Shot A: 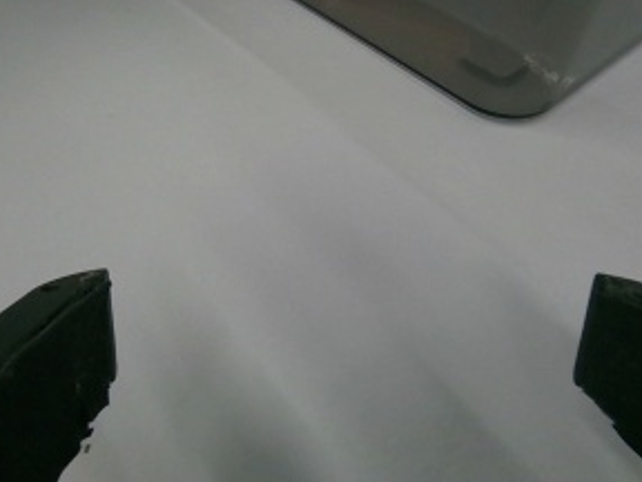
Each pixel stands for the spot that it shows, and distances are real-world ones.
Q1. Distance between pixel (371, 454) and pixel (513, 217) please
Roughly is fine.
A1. 86 millimeters

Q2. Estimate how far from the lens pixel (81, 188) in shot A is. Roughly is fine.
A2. 164 millimeters

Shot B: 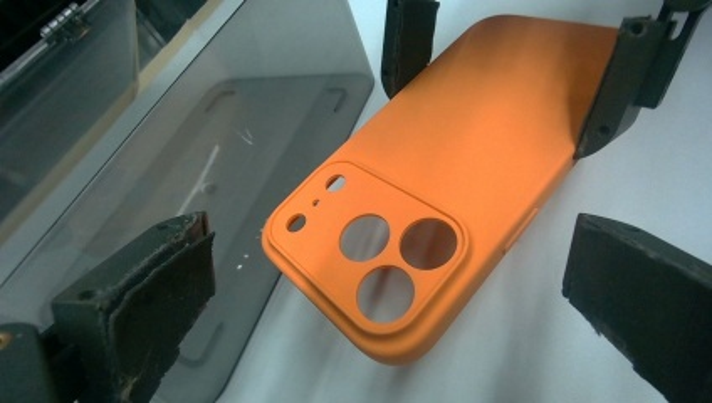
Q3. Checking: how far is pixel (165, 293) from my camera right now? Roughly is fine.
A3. 69 millimeters

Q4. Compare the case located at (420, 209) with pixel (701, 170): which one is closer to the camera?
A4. The case located at (420, 209)

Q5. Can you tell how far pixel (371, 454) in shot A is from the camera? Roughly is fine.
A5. 116 millimeters

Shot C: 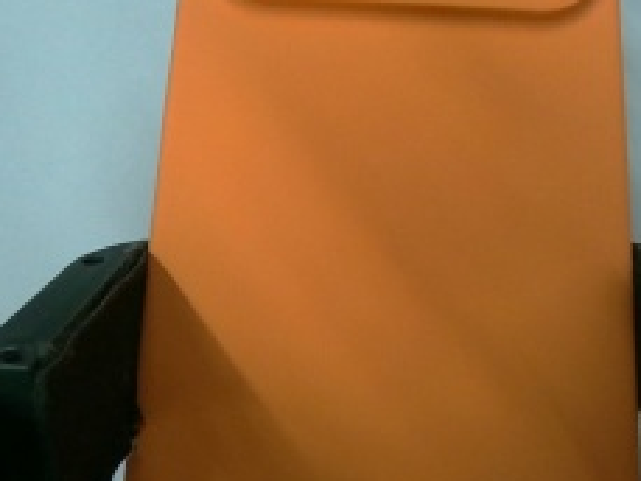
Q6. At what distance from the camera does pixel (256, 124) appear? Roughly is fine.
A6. 85 millimeters

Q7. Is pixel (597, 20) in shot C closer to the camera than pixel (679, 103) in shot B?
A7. Yes

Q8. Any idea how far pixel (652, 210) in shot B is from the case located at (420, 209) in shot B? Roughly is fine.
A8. 101 millimeters

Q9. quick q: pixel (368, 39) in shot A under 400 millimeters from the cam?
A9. Yes

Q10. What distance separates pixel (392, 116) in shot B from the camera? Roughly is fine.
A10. 150 millimeters

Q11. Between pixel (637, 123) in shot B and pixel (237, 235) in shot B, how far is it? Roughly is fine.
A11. 210 millimeters

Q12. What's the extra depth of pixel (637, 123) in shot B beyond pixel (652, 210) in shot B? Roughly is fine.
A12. 23 millimeters

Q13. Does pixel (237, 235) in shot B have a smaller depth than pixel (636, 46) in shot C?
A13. No

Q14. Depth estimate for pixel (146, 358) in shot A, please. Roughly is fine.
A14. 130 millimeters

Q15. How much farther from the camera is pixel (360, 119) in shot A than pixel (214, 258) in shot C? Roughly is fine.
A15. 99 millimeters

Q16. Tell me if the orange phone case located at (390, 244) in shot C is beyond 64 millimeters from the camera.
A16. Yes

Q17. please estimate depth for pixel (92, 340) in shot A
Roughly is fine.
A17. 71 millimeters

